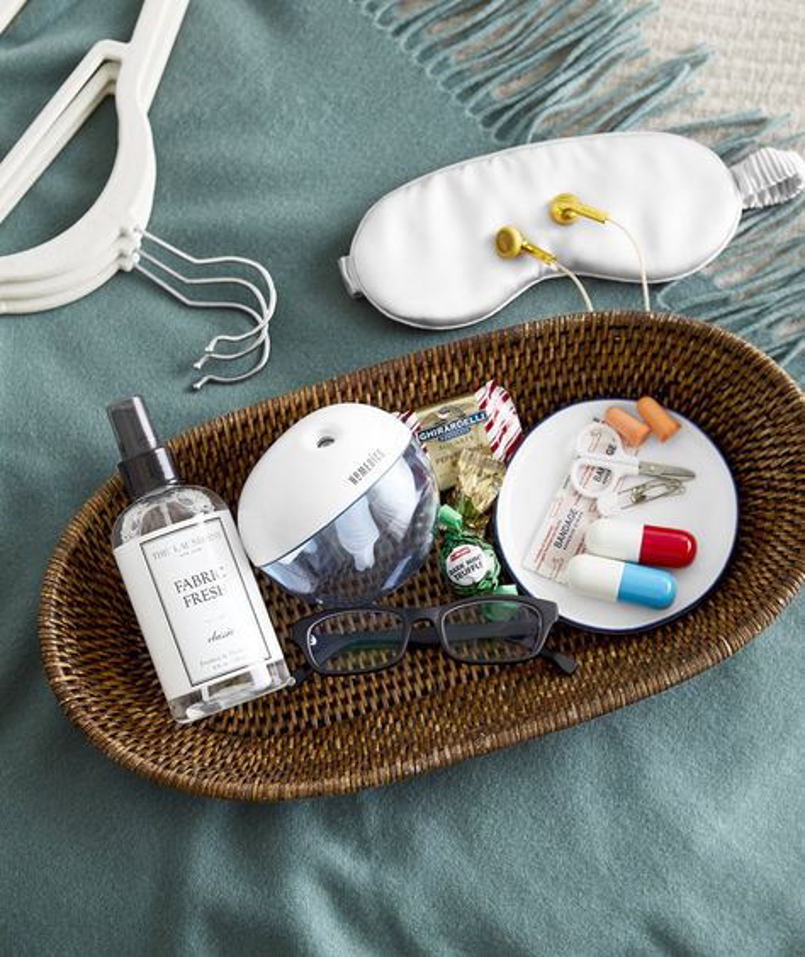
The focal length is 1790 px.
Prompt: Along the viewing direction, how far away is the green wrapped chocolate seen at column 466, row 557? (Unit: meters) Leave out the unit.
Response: 0.934

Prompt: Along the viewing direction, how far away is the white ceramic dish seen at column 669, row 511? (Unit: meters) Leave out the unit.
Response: 0.959

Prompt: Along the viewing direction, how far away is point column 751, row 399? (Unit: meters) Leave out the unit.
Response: 0.944

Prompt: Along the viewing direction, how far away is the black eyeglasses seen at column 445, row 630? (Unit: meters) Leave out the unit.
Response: 0.936

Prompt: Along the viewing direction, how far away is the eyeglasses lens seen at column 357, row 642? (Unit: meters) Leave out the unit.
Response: 0.943

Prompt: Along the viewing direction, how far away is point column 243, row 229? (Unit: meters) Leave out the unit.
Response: 1.049

